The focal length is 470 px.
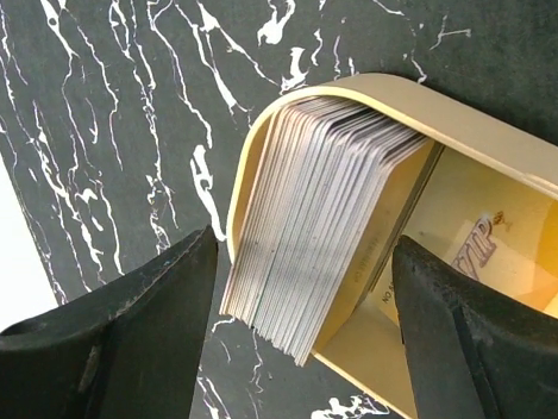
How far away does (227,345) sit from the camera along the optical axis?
0.935 feet

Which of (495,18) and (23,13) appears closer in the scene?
(495,18)

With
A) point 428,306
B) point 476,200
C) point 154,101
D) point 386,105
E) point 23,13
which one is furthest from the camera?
point 23,13

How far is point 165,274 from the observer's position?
0.357ft

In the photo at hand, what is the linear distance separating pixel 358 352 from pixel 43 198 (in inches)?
10.52

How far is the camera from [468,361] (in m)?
0.079

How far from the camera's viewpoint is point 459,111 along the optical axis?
13.7cm

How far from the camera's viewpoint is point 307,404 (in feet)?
0.863

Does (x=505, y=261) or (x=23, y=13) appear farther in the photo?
(x=23, y=13)

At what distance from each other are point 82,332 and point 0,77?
309 millimetres

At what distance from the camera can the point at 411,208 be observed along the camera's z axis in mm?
167

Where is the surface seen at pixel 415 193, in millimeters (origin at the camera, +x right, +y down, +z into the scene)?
(47, -6, 159)

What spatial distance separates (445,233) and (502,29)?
71 mm

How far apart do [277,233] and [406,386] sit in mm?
81

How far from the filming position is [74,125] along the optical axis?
290 mm

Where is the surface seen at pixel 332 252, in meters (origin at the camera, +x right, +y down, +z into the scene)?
(0.016, 0.012, 0.134)

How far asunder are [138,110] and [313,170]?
0.155 metres

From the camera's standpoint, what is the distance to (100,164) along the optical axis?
0.949 ft

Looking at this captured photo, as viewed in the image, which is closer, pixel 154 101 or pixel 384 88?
pixel 384 88

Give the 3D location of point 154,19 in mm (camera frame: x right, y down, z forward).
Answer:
(-59, -90, 220)

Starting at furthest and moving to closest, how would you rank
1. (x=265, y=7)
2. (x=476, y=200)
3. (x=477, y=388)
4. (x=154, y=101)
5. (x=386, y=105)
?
(x=154, y=101), (x=265, y=7), (x=476, y=200), (x=386, y=105), (x=477, y=388)

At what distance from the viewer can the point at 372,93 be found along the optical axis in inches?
5.14

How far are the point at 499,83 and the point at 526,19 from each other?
0.021 meters
